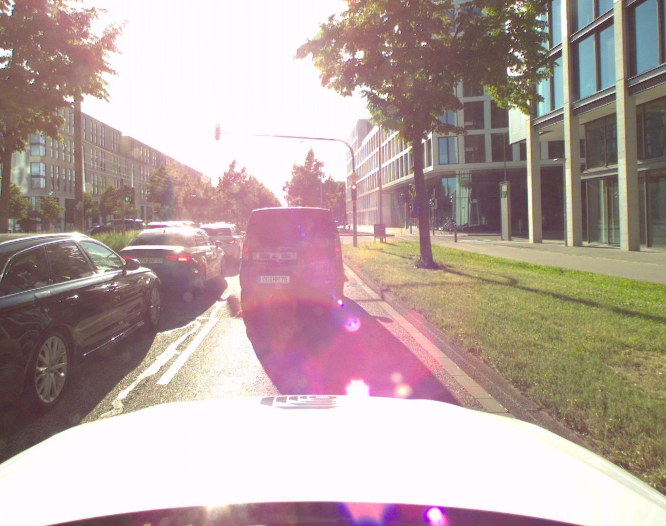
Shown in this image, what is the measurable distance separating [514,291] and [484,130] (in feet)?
143

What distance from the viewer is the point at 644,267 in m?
15.0

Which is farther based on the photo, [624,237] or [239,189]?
[239,189]

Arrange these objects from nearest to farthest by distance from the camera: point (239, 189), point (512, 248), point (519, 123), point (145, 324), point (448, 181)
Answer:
point (145, 324) < point (512, 248) < point (519, 123) < point (448, 181) < point (239, 189)

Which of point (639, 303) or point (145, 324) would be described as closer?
point (145, 324)

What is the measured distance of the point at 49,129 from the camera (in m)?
14.5

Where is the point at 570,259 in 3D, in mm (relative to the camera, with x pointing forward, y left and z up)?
(18499, -8799, 205)

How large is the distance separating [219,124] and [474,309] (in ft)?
60.9

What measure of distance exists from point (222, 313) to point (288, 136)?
56.0 feet

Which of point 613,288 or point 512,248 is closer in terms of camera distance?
point 613,288

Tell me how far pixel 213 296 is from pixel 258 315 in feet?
7.18

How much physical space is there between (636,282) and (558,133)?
22.1m

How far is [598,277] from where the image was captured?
12751 mm

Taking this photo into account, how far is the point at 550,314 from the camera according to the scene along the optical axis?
23.4 feet

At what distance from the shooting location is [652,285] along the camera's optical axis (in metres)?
11.0

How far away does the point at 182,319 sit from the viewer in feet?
23.7

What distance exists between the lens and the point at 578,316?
7.09 m

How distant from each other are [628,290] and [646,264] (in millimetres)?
7528

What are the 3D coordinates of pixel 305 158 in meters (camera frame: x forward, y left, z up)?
(67.61, 4.22, 15.25)

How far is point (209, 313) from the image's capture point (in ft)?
25.1

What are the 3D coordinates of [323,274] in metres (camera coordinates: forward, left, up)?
(7.67, 0.19, -0.17)

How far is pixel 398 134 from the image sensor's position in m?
14.1

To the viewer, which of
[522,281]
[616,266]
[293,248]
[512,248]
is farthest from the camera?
[512,248]
